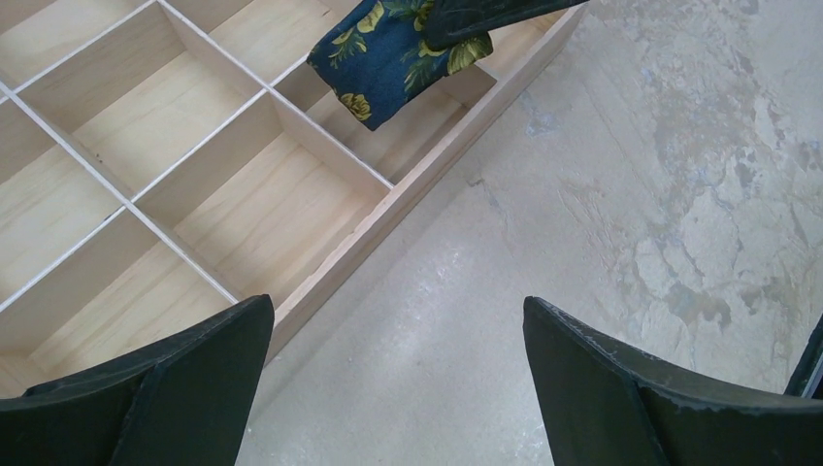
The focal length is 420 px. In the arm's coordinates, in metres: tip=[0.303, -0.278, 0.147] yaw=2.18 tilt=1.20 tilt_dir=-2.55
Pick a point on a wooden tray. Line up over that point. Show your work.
Wooden tray: pixel (204, 189)
Spot straight below the gripper: (395, 344)
Gap right in the image ≈ -0.132 m
Gap up in the image ≈ 0.098 m
Image right, in the arm's axes = (cos(yaw), sin(yaw)) = (cos(2.18), sin(2.18)) = (-0.572, 0.820)
Image up, in the arm's axes = (-sin(yaw), cos(yaw)) = (-0.820, -0.572)
Move = gap right * image right + gap up * image up = -0.132 * (-0.572, 0.820) + 0.098 * (-0.820, -0.572) = (-0.005, -0.164) m
New position = tip + move = (0.303, -0.278) + (-0.005, -0.164) = (0.298, -0.442) m
Distance to move = sqrt((-0.005)^2 + (-0.164)^2) = 0.164 m
Lined up before moving (within 0.02 m)? 0.164 >= 0.02, so no
